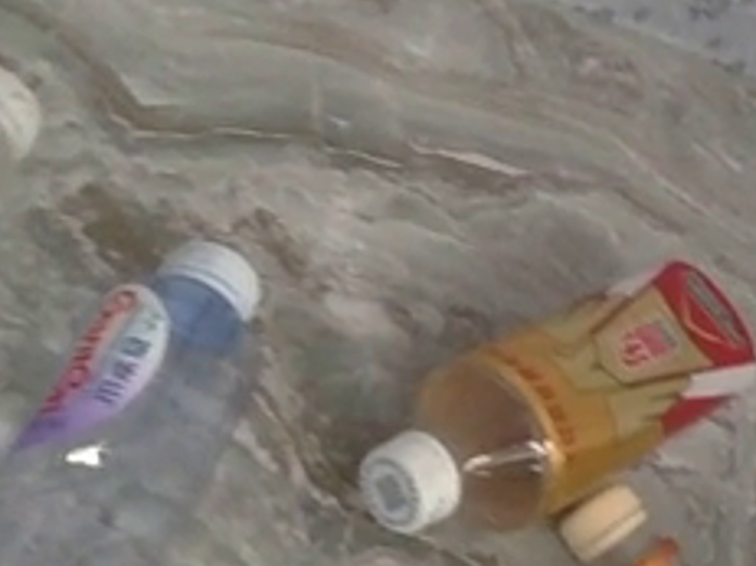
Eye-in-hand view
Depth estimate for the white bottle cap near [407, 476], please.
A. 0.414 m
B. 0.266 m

A

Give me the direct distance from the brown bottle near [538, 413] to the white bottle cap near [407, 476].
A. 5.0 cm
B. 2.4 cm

A

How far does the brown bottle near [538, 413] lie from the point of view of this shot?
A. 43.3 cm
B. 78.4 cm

A

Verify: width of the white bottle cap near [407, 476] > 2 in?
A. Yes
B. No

B

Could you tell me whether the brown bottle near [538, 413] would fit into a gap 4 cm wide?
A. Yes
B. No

B

